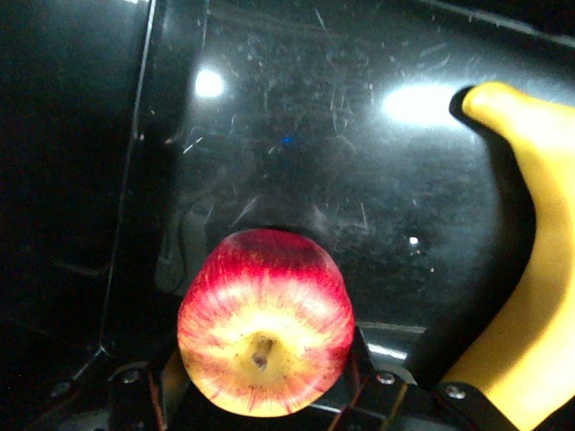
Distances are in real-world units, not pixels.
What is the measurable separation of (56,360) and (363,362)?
143mm

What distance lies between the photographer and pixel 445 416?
9.8 cm

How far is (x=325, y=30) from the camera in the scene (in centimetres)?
16.0

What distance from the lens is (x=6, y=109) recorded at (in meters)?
0.11

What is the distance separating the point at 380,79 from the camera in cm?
16.4

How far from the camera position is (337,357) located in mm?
133

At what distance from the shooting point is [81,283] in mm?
171

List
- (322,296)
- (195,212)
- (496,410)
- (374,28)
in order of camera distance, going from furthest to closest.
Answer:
1. (195,212)
2. (374,28)
3. (322,296)
4. (496,410)

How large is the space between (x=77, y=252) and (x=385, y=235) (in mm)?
147

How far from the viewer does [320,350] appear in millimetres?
131

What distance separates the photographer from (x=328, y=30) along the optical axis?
0.524ft

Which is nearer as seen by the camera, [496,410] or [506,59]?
[496,410]

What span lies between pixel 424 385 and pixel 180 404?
0.451 feet

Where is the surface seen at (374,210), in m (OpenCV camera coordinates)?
(0.044, -0.003, 0.178)

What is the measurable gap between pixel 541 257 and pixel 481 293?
36 millimetres

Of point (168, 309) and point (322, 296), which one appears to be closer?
point (322, 296)

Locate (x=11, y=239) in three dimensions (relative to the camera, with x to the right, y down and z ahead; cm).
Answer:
(-9.6, 0.8, 12.3)

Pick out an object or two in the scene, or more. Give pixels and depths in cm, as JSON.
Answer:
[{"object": "glossy box floor", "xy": [298, 134], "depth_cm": 17.1}, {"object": "banana", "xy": [534, 271], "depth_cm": 16.7}]
